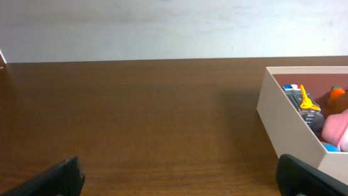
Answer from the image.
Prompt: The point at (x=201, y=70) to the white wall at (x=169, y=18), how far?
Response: ~16.8 centimeters

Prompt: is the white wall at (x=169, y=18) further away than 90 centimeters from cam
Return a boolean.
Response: false

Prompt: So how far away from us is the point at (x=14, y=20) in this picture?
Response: ~58.2 centimeters

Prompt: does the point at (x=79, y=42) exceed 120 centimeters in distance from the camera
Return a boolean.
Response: false

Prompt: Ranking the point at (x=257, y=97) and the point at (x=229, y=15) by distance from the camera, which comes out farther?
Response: the point at (x=229, y=15)

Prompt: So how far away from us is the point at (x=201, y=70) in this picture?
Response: ~55.4 centimeters

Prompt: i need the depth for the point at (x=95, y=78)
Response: ~53.8 centimeters

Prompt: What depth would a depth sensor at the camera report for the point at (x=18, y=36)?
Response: ~60.5 centimeters

